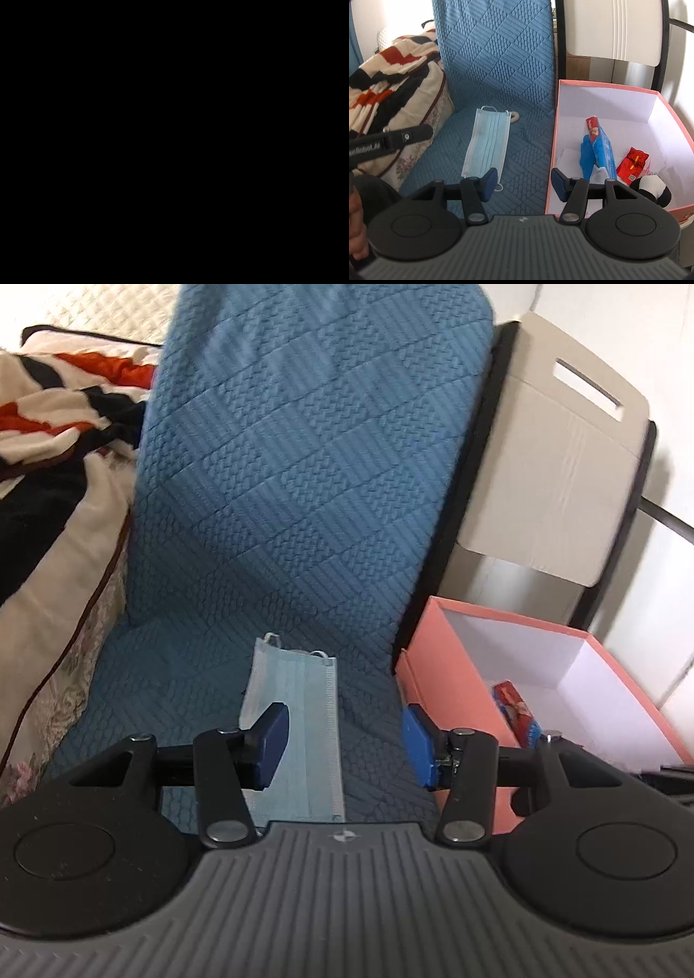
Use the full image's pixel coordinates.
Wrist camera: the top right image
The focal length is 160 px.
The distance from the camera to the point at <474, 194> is 0.076 metres.
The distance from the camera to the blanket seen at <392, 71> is 0.429 metres.
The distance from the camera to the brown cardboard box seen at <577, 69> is 0.841 metres.
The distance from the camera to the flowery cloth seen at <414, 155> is 0.380 metres.
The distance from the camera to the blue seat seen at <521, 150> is 0.392 metres.
